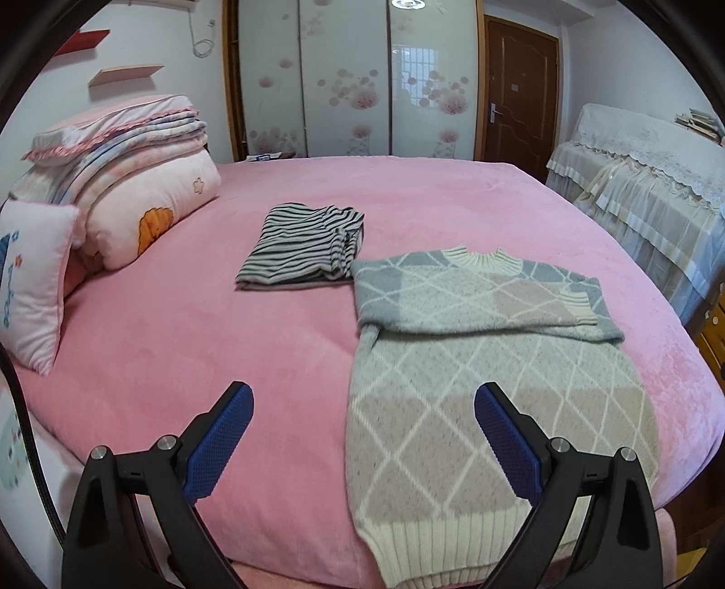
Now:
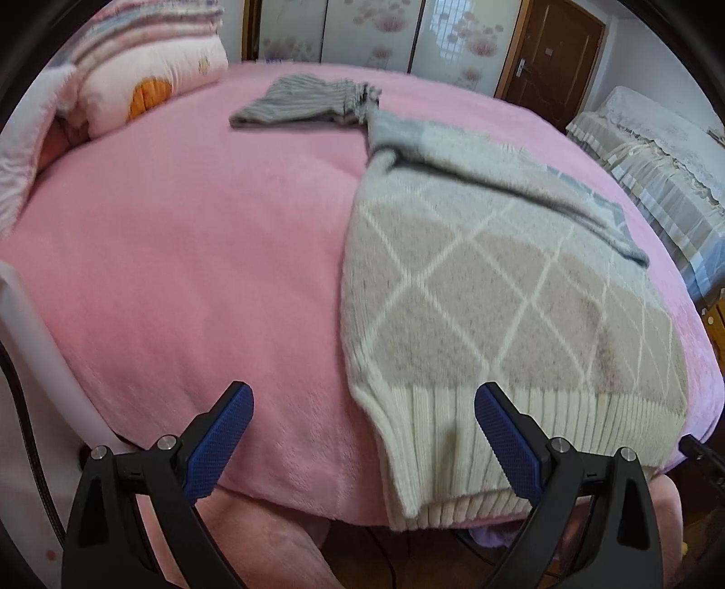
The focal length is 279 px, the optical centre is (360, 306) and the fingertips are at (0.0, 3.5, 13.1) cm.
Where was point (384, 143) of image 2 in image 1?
[368, 320]
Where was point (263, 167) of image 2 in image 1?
[274, 354]
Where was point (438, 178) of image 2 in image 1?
[414, 342]
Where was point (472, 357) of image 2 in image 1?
[428, 504]
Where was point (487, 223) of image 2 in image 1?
[453, 384]
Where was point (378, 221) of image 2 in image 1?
[365, 415]
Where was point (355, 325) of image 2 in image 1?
[355, 498]
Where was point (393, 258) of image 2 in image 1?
[377, 444]
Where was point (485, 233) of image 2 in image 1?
[450, 396]
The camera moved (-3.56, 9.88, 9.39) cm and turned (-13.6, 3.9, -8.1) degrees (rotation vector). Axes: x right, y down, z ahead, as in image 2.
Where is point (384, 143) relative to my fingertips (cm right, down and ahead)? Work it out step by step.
In image 1: (368, 320)
Lens distortion: too large to triangulate
Estimated depth ~ 24.7 cm
Right of the camera ~ 2.4 cm
Down from the camera ~ -16.5 cm
From the fingertips = (right, down, depth) - fingertips = (2.4, -16.5, 24.7) - (0.0, 3.5, 13.1) = (2.4, -20.0, 11.6) cm
Would the fingertips close on that exact spot? no
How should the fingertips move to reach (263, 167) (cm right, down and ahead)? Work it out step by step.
In image 1: (274, 354)
Lens distortion: too large to triangulate
Estimated depth ~ 23.8 cm
Right of the camera ~ -9.6 cm
Down from the camera ~ -13.7 cm
From the fingertips = (right, down, depth) - fingertips = (-9.6, -13.7, 23.8) - (0.0, 3.5, 13.1) = (-9.6, -17.2, 10.7) cm
Would the fingertips close on that exact spot? no
